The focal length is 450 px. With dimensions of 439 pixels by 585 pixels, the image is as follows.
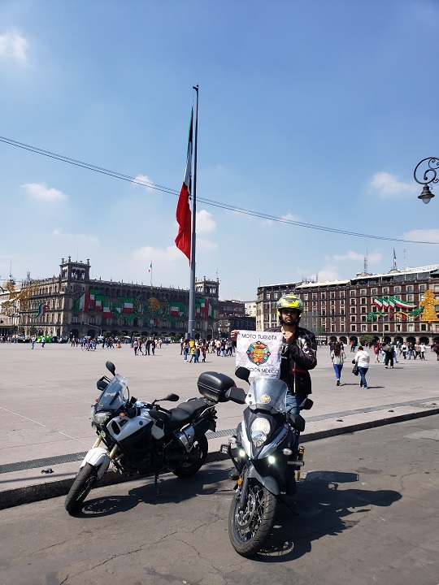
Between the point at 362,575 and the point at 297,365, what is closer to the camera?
the point at 362,575

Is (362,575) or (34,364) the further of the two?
(34,364)

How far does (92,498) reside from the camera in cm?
431

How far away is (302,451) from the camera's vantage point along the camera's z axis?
3818mm

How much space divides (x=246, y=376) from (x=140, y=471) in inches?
60.6

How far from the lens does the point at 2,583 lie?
110 inches

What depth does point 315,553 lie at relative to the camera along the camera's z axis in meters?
3.21

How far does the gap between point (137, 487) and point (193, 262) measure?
1705 cm

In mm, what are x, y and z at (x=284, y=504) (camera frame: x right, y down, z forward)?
(562, 1826, 3842)

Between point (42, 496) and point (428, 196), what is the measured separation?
1224 cm

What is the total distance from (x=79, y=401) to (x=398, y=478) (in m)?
6.65

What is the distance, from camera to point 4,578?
9.37ft

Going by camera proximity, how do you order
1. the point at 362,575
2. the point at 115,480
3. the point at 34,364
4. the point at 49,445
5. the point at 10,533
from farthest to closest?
1. the point at 34,364
2. the point at 49,445
3. the point at 115,480
4. the point at 10,533
5. the point at 362,575

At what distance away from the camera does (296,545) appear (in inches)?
130

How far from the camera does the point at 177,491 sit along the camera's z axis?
4.59 metres

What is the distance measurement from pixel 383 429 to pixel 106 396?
5.71 meters

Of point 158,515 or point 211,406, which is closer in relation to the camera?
point 158,515

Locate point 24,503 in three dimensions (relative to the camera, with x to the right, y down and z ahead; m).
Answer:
(-1.83, 1.98, 4.21)

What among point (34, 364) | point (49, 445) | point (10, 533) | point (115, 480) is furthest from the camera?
point (34, 364)

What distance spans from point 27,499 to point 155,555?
5.64ft

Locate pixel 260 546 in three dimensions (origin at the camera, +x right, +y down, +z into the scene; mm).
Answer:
(279, 1726, 3039)

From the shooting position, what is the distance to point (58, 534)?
3512 mm

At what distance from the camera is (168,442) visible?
4590 millimetres
